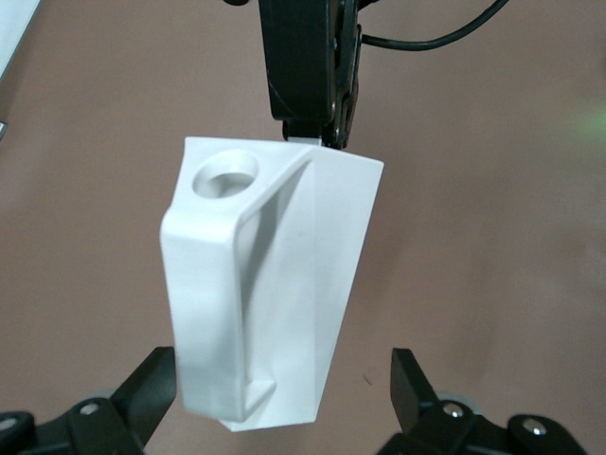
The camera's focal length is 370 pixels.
Measured from the camera, the spot at (x=50, y=140) is 546 millimeters away.
The spot at (x=149, y=422) sits 127 millimeters from the camera.
Taking depth into account, the spot at (x=50, y=140) and the spot at (x=149, y=422) are 570 millimeters apart.
From the viewpoint of this photo, the spot at (x=298, y=273) is 134 millimeters away.
